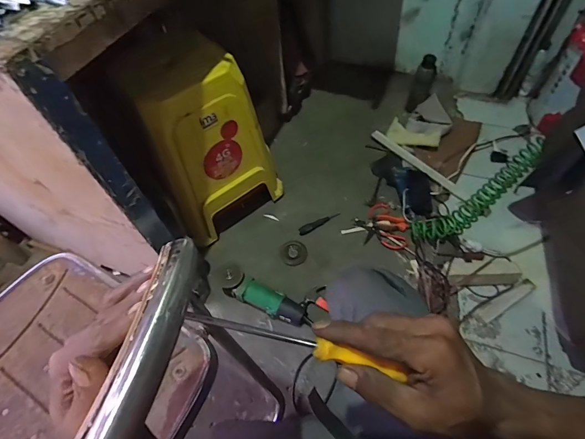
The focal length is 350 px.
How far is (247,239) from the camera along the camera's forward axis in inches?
42.53

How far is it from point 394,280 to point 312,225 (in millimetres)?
485

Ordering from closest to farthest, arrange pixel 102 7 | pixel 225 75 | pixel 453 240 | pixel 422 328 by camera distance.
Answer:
pixel 422 328, pixel 102 7, pixel 225 75, pixel 453 240

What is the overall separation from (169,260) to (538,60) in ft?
5.23

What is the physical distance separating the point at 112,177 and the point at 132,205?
7.3 centimetres

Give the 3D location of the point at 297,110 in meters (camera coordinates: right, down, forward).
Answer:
(0.022, -0.449, 1.420)

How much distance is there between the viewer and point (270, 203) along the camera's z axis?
1160 mm

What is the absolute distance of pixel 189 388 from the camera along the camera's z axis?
1.559ft

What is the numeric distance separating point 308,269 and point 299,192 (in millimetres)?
291

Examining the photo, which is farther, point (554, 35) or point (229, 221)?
point (554, 35)

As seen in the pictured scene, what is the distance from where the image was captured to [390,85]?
1509 millimetres

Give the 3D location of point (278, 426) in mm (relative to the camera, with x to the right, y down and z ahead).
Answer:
(-23, 351, 587)

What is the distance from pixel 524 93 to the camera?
4.671 feet

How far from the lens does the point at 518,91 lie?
1424mm

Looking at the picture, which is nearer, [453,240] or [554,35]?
[453,240]

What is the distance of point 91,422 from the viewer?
0.16 meters

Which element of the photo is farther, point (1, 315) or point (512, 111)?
point (512, 111)

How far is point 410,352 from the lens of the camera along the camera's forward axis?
0.25 meters

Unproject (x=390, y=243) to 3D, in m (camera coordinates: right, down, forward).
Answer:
(0.300, 0.072, 1.064)

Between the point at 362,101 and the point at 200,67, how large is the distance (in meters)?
0.73

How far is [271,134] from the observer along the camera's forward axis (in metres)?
1.34

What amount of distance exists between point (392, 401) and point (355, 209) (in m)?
0.91

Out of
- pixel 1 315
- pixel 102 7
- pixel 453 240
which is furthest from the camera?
pixel 453 240
